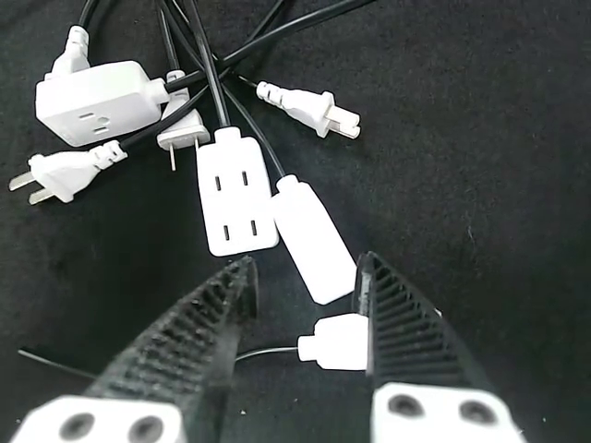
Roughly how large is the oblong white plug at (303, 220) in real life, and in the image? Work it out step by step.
True span ≈ 5.5 cm
Edges: (282, 179), (341, 296)
Span in the image = sqrt((341 - 282)^2 + (296 - 179)^2) = 131 px
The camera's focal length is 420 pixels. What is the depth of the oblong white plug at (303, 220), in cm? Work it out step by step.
Depth = focal length * true span / span in the image = 420 * 5.5 / 131 = 17.6 cm
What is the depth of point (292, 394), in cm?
17.9
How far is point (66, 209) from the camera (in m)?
0.204
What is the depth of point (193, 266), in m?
0.194
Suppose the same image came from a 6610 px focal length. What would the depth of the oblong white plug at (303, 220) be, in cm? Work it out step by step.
Depth = focal length * true span / span in the image = 6610 * 5.5 / 131 = 277.5 cm
